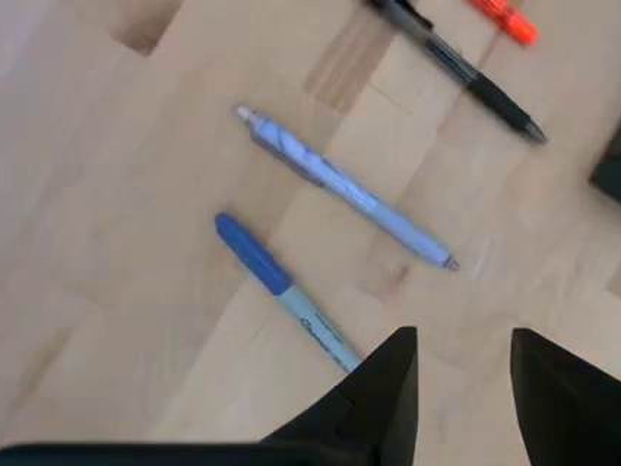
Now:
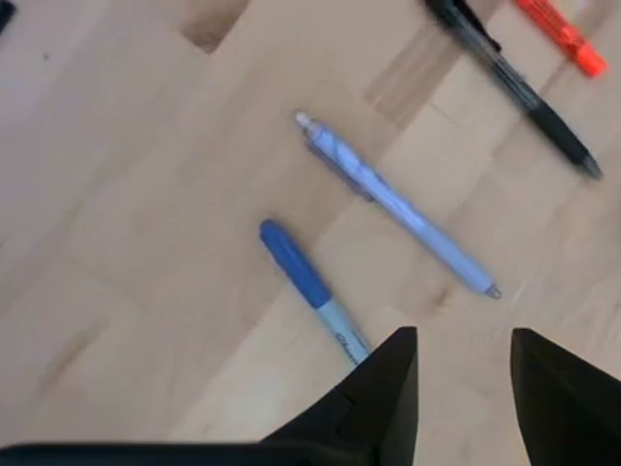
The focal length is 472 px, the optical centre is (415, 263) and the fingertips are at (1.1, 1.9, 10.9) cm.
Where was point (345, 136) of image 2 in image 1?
[288, 125]
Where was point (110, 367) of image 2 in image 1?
[84, 370]
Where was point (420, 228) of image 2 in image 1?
[372, 209]
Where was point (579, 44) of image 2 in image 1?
[508, 14]
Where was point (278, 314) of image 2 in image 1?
[241, 305]
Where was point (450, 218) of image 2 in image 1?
[401, 196]
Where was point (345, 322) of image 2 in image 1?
[308, 306]
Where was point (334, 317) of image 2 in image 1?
[297, 303]
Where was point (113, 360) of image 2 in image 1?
[86, 363]
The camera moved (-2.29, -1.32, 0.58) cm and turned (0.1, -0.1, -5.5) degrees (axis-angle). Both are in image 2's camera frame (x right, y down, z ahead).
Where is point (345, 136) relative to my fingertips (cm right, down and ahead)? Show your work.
Same point in image 1: (288, 125)
Lens distortion: small
Corrected for the turn = (288, 125) rotated by (-0.1, 0.1, 5.5) degrees = (303, 114)
Shift in x = 303 − 345 = -42 px
Pixels from centre = 303 − 415 = -112 px
Depth = (focal length × move right − pixels from centre × move ahead) / shift = (472 × (-2.29) − (-112) × 0.58) / (-42) = (-1080.88 − (-64.96)) / (-42) = -1015.92 / (-42) = 24.2 cm
Right of the camera = (x − centre x) × depth / focal length = (345 − 415) × 24.2 / 472 = -3.6 cm
Down from the camera = (y − centre y) × depth / focal length = (136 − 263) × 24.2 / 472 = -6.5 cm
From the fingertips = (right, down, depth) − fingertips = (-3.6, -6.5, 24.2) − (1.1, 1.9, 10.9) = (-4.7, -8.4, 13.3) cm
Between the fingers? no
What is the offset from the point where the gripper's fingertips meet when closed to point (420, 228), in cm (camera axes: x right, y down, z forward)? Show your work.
Same point in image 1: (372, 209)
Lens distortion: small
Corrected for the turn = (372, 209) rotated by (-0.1, 0.1, 5.5) degrees = (378, 206)
Shift in x = 378 − 420 = -42 px
Pixels from centre = 378 − 415 = -37 px
Depth = (focal length × move right − pixels from centre × move ahead) / shift = (472 × (-2.29) − (-37) × 0.58) / (-42) = (-1080.88 − (-21.46)) / (-42) = -1059.42 / (-42) = 25.2 cm
Right of the camera = (x − centre x) × depth / focal length = (420 − 415) × 25.2 / 472 = 0.3 cm
Down from the camera = (y − centre y) × depth / focal length = (228 − 263) × 25.2 / 472 = -1.9 cm
From the fingertips = (right, down, depth) − fingertips = (0.3, -1.9, 25.2) − (1.1, 1.9, 10.9) = (-0.8, -3.8, 14.3) cm
Between the fingers? no
